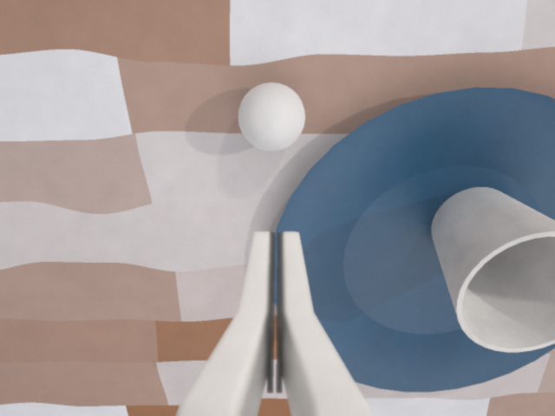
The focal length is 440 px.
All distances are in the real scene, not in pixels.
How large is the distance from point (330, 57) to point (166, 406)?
33.4 cm

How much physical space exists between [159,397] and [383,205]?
0.876 ft

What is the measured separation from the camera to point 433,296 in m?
0.350

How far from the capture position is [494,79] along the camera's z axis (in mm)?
276

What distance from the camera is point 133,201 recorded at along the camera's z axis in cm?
31.0

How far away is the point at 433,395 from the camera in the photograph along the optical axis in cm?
40.8

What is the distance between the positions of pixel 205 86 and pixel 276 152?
6.2 cm

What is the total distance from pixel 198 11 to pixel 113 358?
28.7cm

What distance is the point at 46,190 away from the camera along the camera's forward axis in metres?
0.304

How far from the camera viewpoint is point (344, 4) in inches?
10.03

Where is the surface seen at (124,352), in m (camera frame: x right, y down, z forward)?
(-0.130, 0.122, 0.375)

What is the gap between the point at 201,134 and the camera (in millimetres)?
289

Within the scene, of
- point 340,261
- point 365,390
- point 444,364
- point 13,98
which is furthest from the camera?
point 365,390

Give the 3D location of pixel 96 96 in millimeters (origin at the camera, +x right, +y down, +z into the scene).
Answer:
(-113, -69, 276)

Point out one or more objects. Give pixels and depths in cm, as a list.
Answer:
- plate (389, 237): 32.4 cm
- cup (507, 281): 30.3 cm
- ball (271, 116): 24.4 cm

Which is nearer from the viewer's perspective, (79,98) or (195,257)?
(79,98)

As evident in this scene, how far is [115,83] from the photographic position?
272 mm

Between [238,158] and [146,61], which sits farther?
[238,158]
